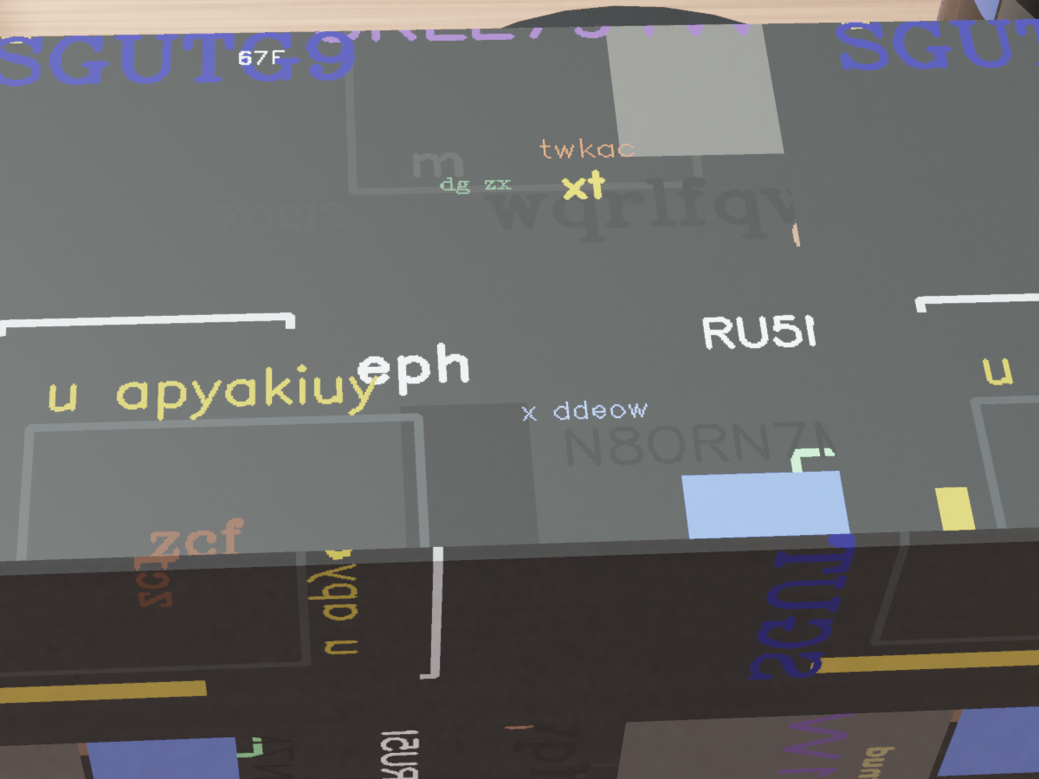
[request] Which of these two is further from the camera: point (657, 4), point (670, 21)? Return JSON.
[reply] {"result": "point (657, 4)"}
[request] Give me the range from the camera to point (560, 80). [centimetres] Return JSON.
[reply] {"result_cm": 22.2}
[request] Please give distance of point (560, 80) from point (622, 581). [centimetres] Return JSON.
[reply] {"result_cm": 5.1}
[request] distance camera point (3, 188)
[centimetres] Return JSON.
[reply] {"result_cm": 21.1}
